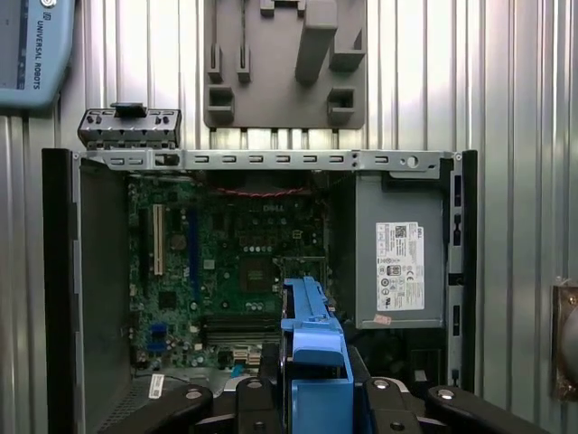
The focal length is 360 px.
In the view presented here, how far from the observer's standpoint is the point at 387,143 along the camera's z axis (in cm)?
47.3

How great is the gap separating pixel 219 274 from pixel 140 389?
0.168m

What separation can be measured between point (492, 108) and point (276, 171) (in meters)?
0.354

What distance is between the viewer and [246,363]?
1.470 feet

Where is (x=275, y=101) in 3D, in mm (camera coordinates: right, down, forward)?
(-18, -154, 459)

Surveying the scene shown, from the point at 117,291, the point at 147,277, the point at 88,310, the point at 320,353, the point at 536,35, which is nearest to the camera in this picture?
the point at 320,353

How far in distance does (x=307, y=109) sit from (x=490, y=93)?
0.252 meters

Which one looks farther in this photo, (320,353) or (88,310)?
(88,310)

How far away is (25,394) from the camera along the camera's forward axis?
1.512ft

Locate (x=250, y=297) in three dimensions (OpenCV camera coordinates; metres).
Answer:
(-0.048, 0.095, 0.451)

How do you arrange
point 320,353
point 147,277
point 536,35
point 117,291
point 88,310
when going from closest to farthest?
point 320,353 < point 88,310 < point 117,291 < point 147,277 < point 536,35

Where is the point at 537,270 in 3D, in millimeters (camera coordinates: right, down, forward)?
(343, 67, 486)

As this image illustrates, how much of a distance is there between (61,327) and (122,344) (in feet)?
0.507

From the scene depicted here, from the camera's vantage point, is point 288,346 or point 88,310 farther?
point 88,310

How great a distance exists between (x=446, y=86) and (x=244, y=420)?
19.84 inches

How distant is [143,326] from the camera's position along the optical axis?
44.5cm

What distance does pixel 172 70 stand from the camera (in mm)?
461

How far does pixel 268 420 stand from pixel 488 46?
21.90 inches

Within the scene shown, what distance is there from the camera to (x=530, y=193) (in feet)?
1.587

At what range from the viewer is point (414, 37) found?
1.554 feet

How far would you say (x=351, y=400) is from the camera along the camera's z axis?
0.381ft

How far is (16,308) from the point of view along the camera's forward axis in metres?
0.458
